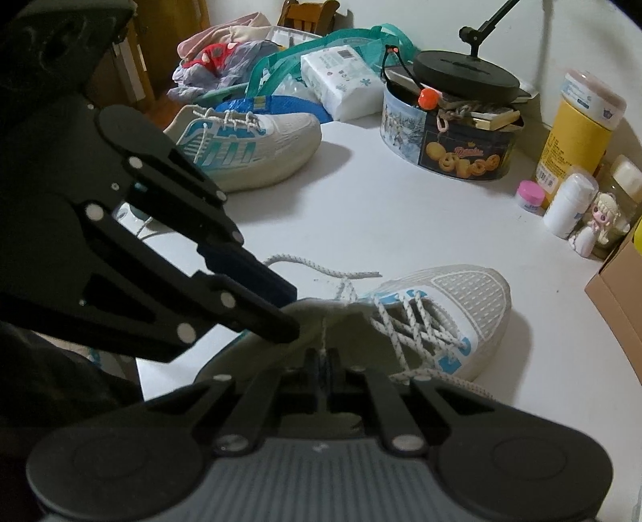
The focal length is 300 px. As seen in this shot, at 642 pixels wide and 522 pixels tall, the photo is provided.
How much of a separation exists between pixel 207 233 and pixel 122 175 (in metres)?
0.052

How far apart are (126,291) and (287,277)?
212 mm

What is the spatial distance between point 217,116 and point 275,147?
8.9 centimetres

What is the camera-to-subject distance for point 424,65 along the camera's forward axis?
307 millimetres

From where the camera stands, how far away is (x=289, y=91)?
18.32 inches

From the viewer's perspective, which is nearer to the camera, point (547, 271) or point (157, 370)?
point (157, 370)

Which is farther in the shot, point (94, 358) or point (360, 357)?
point (94, 358)

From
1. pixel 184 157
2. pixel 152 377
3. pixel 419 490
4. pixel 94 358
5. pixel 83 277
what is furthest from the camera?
pixel 94 358

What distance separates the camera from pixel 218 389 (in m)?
0.082

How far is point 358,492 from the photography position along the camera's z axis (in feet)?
0.132

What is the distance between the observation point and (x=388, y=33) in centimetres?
48.8

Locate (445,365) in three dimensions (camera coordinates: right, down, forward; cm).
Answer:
(7.3, 4.8, 16.0)

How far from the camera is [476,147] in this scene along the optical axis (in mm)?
322

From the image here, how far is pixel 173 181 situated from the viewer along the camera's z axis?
0.122 m

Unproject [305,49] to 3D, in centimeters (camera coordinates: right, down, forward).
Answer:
(-3.2, -50.6, 50.5)

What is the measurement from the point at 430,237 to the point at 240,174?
235mm

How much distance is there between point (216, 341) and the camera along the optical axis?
10.12 inches

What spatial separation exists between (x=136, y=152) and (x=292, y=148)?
273 millimetres

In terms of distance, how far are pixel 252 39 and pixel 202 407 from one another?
3.188 ft

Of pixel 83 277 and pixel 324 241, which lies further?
pixel 324 241

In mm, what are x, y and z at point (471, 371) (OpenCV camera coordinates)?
(103, 60, 179)

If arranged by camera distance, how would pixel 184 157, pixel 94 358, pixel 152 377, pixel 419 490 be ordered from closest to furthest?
pixel 419 490, pixel 184 157, pixel 152 377, pixel 94 358

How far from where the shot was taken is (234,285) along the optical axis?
12.3cm
